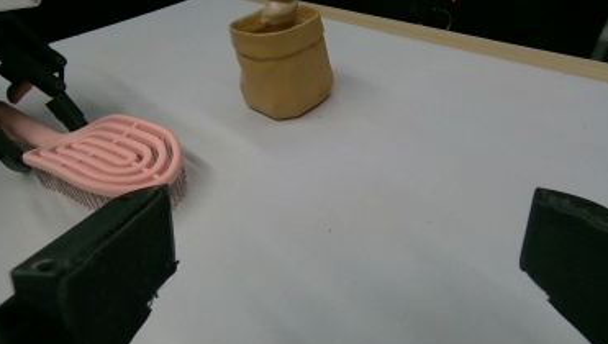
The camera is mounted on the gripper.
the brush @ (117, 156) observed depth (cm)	24.5
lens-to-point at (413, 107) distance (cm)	31.0
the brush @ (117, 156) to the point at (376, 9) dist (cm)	141.8
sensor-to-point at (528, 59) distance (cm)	39.4
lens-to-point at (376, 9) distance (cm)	143.1
